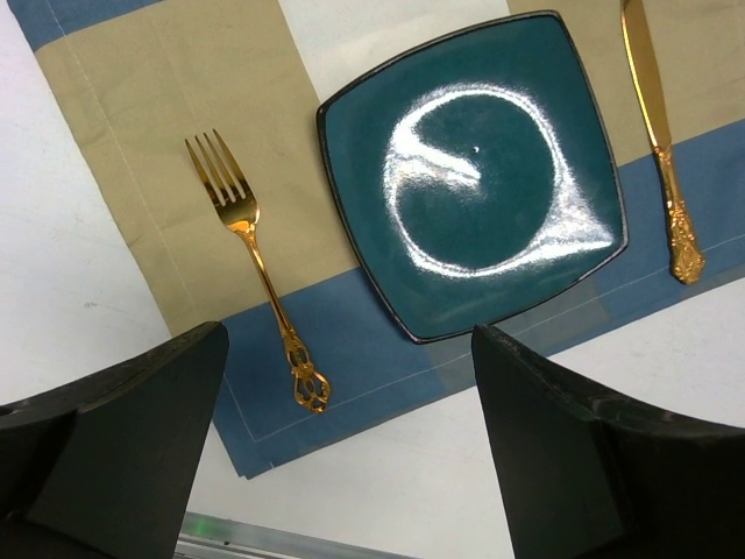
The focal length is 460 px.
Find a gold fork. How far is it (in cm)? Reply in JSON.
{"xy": [234, 200], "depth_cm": 30.0}
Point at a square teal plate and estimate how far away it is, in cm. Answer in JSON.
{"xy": [467, 150], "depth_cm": 29.5}
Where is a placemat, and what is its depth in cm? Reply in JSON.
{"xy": [146, 75], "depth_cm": 28.1}
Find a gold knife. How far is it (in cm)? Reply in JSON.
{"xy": [687, 256], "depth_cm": 34.6}
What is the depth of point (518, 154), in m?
0.298
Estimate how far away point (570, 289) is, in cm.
34.0
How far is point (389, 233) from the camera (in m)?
0.299
